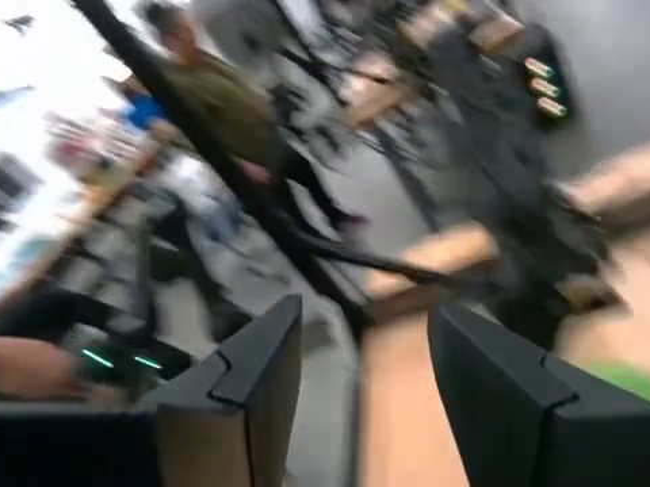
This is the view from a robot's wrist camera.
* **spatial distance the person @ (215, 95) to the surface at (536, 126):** 165.9 centimetres
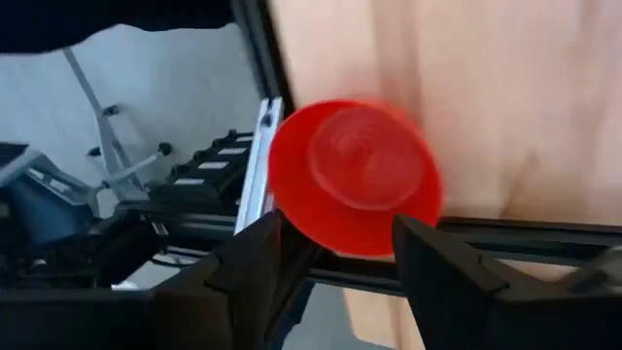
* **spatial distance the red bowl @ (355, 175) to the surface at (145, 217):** 25.7 centimetres
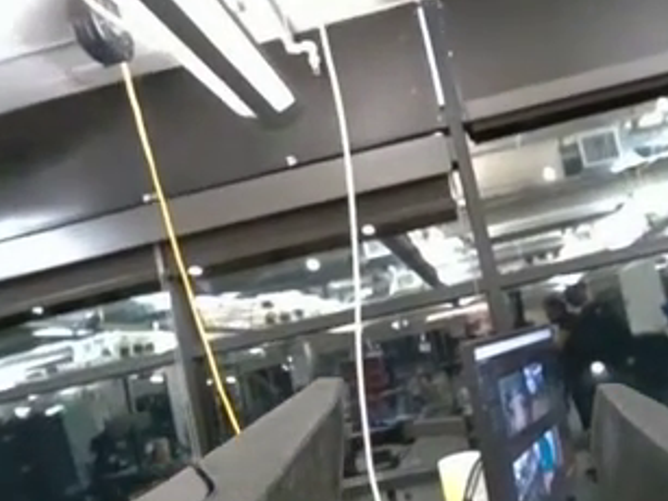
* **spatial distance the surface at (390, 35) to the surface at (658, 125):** 146.2 centimetres
